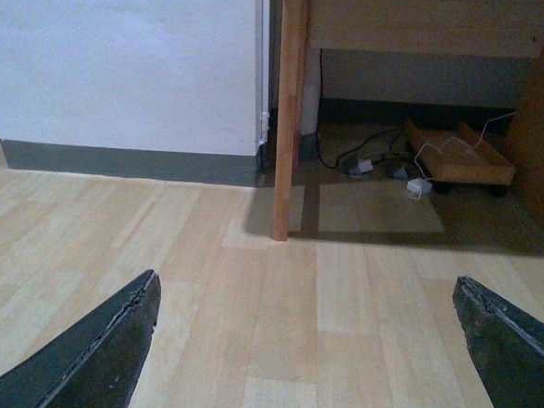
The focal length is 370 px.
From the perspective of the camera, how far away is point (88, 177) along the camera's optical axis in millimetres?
1261

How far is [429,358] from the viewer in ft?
2.256

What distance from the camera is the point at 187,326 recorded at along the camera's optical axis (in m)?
0.742

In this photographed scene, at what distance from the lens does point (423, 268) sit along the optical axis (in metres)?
0.912

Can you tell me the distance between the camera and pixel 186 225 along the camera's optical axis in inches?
40.90

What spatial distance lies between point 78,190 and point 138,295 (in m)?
1.253

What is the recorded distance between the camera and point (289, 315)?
2.543ft

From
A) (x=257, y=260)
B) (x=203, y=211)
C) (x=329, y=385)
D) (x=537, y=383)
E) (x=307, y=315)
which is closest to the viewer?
(x=537, y=383)

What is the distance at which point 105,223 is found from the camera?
104.1 centimetres

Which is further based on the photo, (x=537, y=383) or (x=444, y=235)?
(x=444, y=235)

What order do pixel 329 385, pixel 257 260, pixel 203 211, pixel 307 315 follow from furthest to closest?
pixel 203 211
pixel 257 260
pixel 307 315
pixel 329 385

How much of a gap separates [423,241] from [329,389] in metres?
0.537

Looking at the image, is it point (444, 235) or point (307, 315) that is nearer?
point (307, 315)

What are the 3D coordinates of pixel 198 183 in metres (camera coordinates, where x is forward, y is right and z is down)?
(1.240, -0.243, -0.066)

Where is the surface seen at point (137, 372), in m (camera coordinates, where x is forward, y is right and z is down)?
(0.088, -0.032, 0.040)

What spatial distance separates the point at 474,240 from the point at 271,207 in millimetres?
581

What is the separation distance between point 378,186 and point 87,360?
127.2cm

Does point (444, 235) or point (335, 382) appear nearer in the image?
point (335, 382)

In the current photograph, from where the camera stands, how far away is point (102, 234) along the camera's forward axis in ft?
3.259

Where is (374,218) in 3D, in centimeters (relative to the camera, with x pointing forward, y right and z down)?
(110.4, 30.3, 4.3)

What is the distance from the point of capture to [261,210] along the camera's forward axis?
1.124 m

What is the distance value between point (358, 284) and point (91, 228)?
2.361 feet
